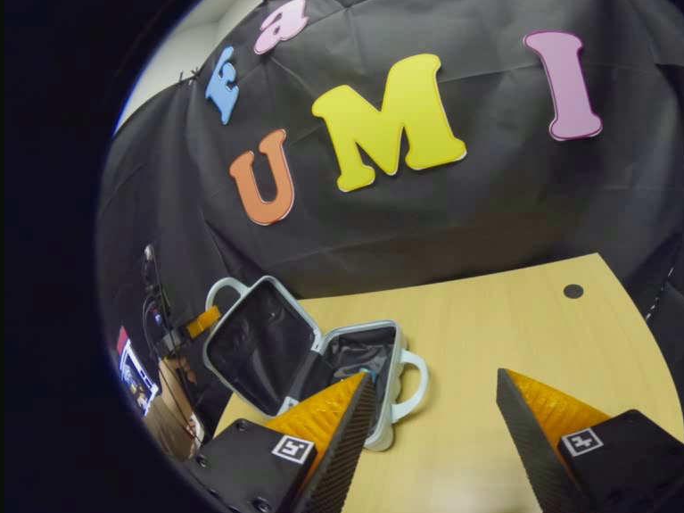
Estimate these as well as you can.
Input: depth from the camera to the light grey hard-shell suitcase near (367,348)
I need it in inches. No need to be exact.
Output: 26
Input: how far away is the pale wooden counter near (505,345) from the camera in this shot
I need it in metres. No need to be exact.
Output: 0.51
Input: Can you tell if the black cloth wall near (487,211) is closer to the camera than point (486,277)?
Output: Yes.
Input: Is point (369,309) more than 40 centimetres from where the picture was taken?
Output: Yes.
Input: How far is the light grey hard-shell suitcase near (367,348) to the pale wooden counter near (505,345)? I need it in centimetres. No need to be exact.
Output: 33
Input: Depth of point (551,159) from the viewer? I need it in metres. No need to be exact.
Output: 0.50
